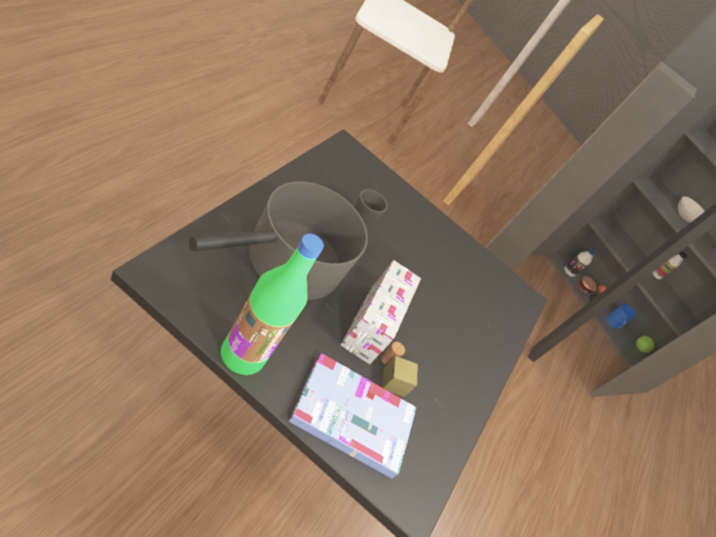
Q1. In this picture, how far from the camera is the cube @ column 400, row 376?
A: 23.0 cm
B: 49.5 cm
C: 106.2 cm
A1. C

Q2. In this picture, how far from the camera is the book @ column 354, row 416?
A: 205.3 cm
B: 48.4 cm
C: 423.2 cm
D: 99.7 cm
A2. D

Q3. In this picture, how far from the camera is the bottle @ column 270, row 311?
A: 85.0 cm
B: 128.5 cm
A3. A

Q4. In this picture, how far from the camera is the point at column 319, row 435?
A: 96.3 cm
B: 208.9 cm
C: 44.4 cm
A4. A

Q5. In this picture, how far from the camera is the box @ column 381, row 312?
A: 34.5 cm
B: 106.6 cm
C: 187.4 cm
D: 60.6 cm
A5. B

